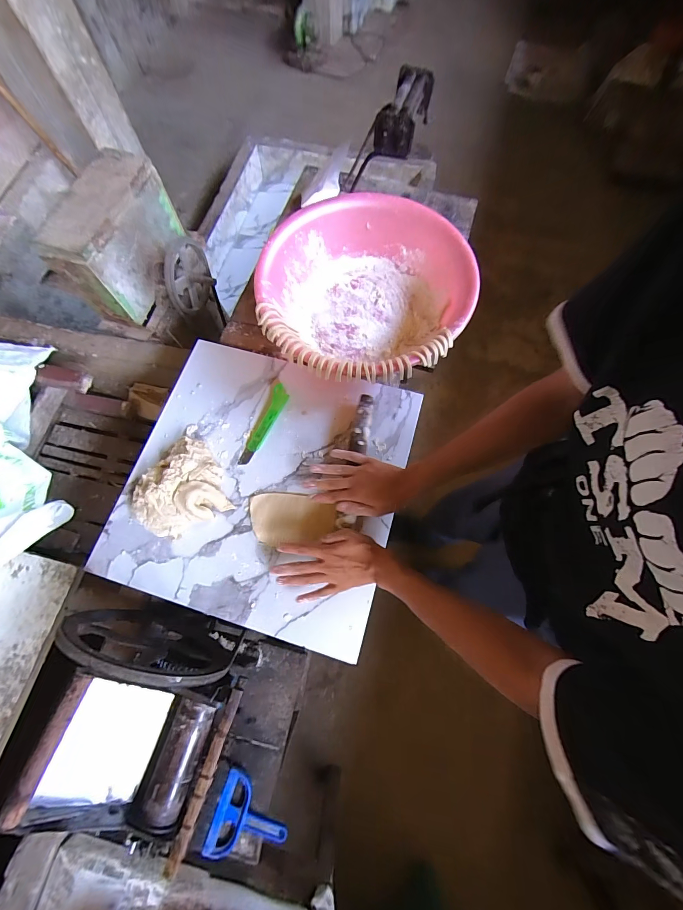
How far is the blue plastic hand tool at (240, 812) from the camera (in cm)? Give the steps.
Edge pixels: (230, 767), (230, 854)
Real size parallel to the image plane ≈ 16.4 cm
Apparent size = 854 − 767 = 87 px
Focal length ≈ 330 px
Distance = focal length × real size / apparent size = 330 × 16.4 / 87 = 62.2 cm
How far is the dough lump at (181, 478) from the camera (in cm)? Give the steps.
Edge pixels: (135, 519), (220, 466)
Real size parallel to the image plane ≈ 17.7 cm
Apparent size = √((220 − 135)² + (519 − 466)²) = 100 px
Distance = focal length × real size / apparent size = 330 × 17.7 / 100 = 58.4 cm
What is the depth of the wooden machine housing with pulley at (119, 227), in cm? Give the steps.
Edge pixels: (156, 171), (71, 285)
Real size parallel to the image plane ≈ 37.3 cm
Apparent size = √((156 − 71)² + (285 − 171)²) = 142 px
Distance = focal length × real size / apparent size = 330 × 37.3 / 142 = 86.7 cm
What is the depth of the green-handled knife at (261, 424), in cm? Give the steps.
Edge pixels: (281, 382), (242, 465)
Real size parallel to the image plane ≈ 17.9 cm
Apparent size = √((281 − 242)² + (465 − 382)²) = 92 px
Distance = focal length × real size / apparent size = 330 × 17.9 / 92 = 64.2 cm
